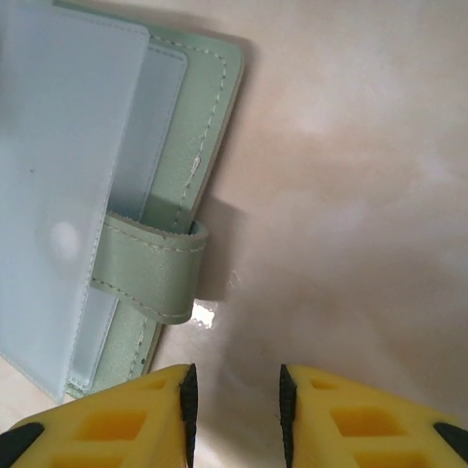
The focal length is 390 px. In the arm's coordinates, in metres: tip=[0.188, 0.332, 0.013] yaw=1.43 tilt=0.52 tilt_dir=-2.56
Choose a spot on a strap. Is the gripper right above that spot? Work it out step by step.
Strap: pixel (147, 268)
Spot straight below the gripper: (244, 376)
Error right in the picture ≈ -0.018 m
Error up in the picture ≈ 0.029 m
Picture right, in the arm's axes = (cos(yaw), sin(yaw)) = (cos(1.43), sin(1.43)) = (0.140, 0.990)
Picture up, in the arm's axes = (-sin(yaw), cos(yaw)) = (-0.990, 0.140)
Move = error right × picture right + error up × picture up = -0.018 × (0.140, 0.990) + 0.029 × (-0.990, 0.140) = (-0.031, -0.014) m
Target = tip + move = (0.188, 0.332) + (-0.031, -0.014) = (0.157, 0.318) m
Distance to move = √((-0.031)² + (-0.014)²) = 0.034 m
Lined up (within 0.02 m)? 0.034 ≥ 0.02, so no
